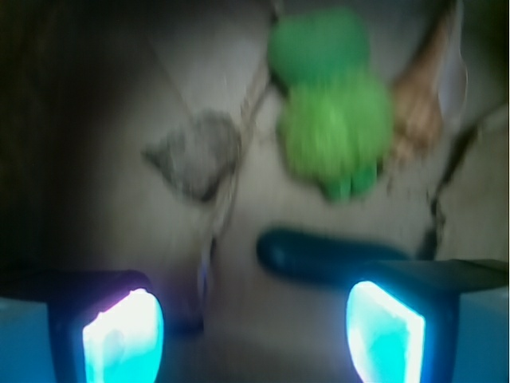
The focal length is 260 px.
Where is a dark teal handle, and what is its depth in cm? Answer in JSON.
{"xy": [327, 250], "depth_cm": 11.1}
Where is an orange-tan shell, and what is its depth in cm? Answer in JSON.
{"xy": [421, 96], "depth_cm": 9.4}
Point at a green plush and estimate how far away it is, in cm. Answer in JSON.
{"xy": [331, 120], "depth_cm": 8.8}
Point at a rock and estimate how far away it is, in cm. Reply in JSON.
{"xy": [196, 154], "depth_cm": 9.1}
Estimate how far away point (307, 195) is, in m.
0.12
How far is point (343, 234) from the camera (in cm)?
12.6
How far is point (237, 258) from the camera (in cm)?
12.6
